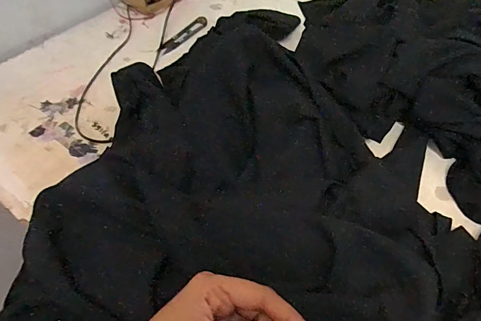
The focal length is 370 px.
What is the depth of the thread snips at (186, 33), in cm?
65.1
